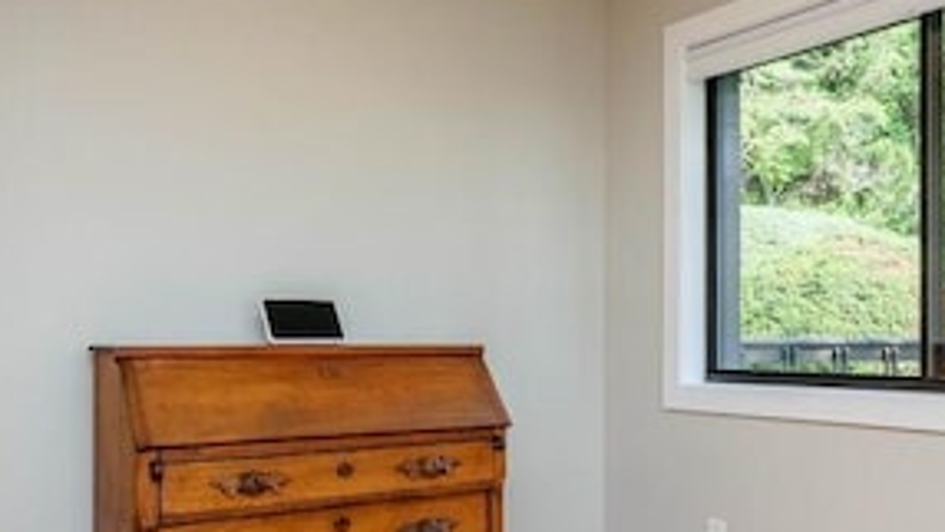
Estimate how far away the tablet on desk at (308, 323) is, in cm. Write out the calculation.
Endpoints: (263, 320), (341, 320)
Real span ≈ 23.1 cm
Span in pixels = 341 - 263 = 78 px
Focal length ≈ 1000 px
Depth = focal length * real span / span in pixels = 1000 * 23.1 / 78 = 296.2 cm
